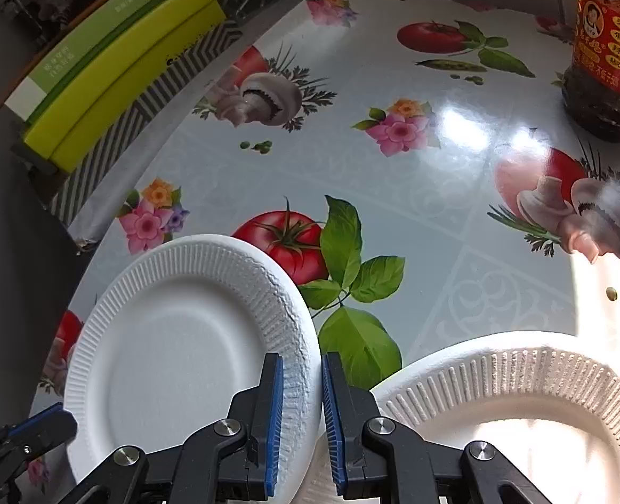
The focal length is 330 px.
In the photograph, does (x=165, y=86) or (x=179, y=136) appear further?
(x=165, y=86)

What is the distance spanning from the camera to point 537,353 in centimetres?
9.6

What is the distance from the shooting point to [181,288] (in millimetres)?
169

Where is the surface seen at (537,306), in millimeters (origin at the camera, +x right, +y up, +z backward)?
(105, -23, -123)

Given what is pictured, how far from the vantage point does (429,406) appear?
105mm

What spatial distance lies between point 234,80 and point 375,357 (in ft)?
0.739

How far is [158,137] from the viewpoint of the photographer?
0.303 meters

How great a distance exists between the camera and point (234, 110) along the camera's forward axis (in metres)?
0.235

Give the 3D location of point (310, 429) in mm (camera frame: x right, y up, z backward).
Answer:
(1, -64, -106)

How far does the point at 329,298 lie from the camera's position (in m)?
0.158

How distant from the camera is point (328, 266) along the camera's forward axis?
0.544 feet

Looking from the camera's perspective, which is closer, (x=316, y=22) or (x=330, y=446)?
(x=330, y=446)

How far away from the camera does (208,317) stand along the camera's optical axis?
0.159 m

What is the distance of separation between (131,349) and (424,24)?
1.206ft

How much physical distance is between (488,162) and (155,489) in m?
0.207

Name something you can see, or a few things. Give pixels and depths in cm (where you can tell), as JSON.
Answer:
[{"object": "tablecloth", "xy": [432, 215], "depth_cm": 16.1}, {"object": "red-labelled sauce jar", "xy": [618, 39]}, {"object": "white ribbed foam plate", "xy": [176, 359], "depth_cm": 15.6}]

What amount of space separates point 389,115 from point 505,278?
12.9cm

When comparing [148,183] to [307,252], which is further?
[148,183]
